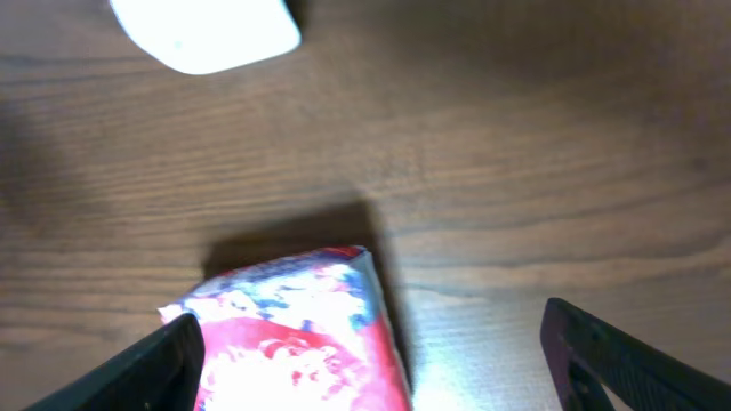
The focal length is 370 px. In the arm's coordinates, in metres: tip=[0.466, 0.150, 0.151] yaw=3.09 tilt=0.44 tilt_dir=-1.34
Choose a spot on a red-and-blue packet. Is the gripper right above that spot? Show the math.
Red-and-blue packet: at (290, 312)
Where the gripper would land: (394, 254)
Gap right in the image ≈ -0.054 m
Gap up in the image ≈ -0.025 m
Image right, in the arm's axes = (cos(yaw), sin(yaw)) = (cos(3.09), sin(3.09)) = (-0.999, 0.052)
Image up, in the arm's axes = (-sin(yaw), cos(yaw)) = (-0.052, -0.999)
Move = gap right · image right + gap up · image up = -0.054 · (-0.999, 0.052) + (-0.025) · (-0.052, -0.999) = (0.055, 0.022) m
Goal = tip + move = (0.466, 0.150) + (0.055, 0.022) = (0.521, 0.172) m
Length of the move = √(0.055² + 0.022²) = 0.059 m
Lined up (within 0.02 m)? 0.059 ≥ 0.02, so no
